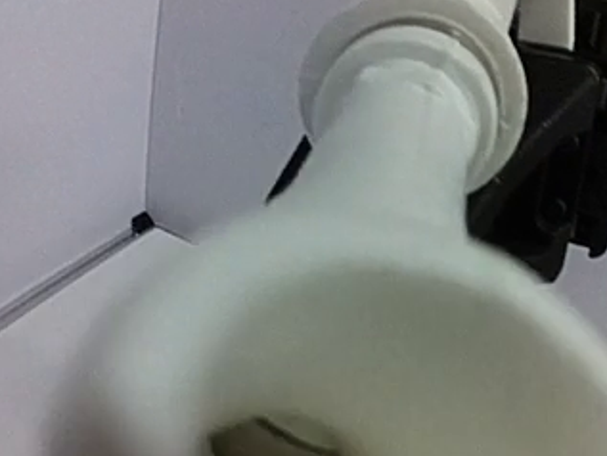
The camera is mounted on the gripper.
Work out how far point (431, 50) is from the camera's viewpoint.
10.4 cm
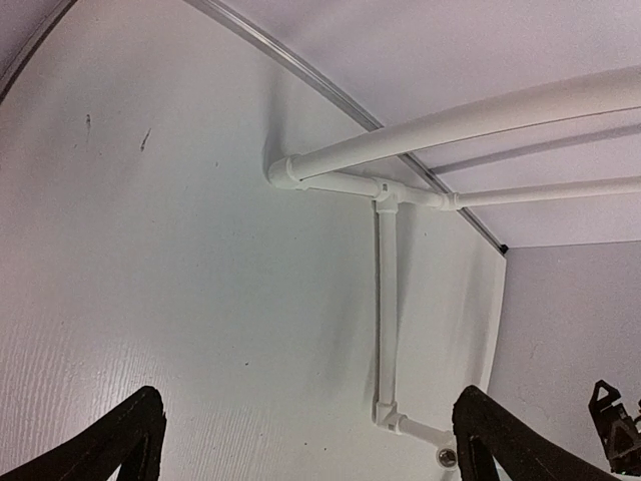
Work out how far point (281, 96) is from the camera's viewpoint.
42.2 cm
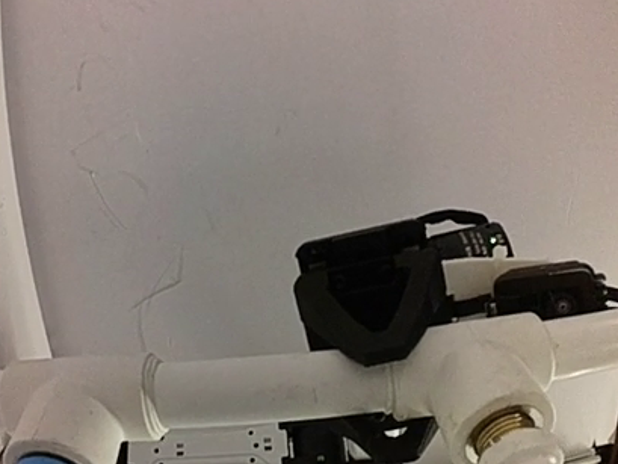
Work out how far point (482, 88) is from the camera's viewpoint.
69.3 cm
